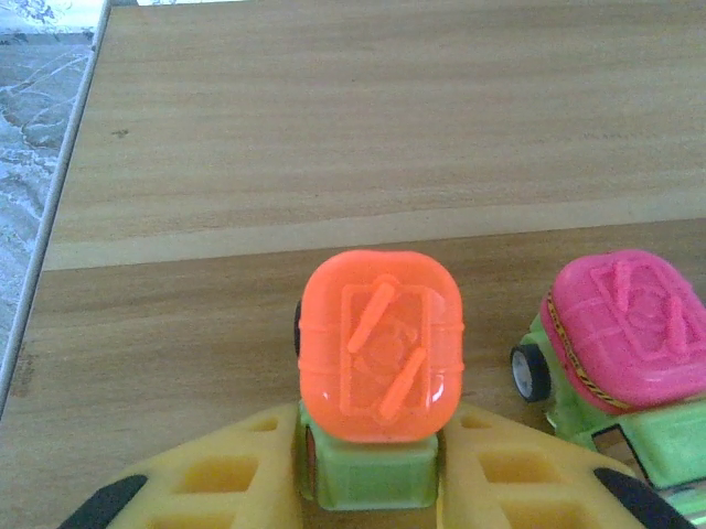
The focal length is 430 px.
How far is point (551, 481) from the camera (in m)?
0.063
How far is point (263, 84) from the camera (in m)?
0.150
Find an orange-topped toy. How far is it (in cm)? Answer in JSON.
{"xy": [381, 324], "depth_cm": 6.3}
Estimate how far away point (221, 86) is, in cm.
14.9
